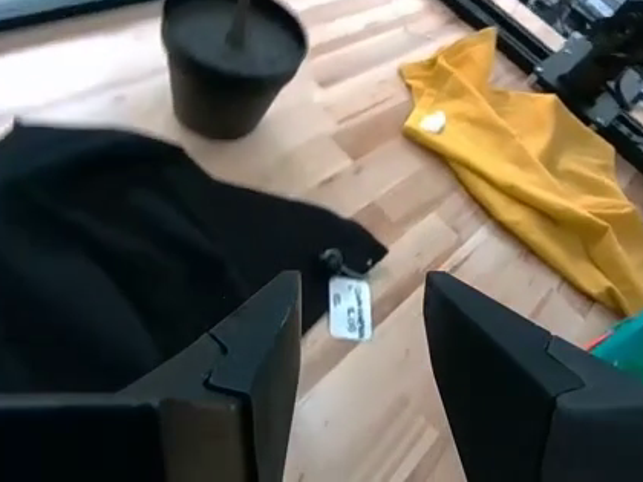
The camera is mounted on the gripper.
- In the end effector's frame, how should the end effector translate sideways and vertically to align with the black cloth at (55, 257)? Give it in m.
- 0.179 m left, then 0.077 m down
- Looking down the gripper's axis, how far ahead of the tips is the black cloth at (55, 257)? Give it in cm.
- 18.2 cm
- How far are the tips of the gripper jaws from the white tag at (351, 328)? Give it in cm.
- 29.4 cm
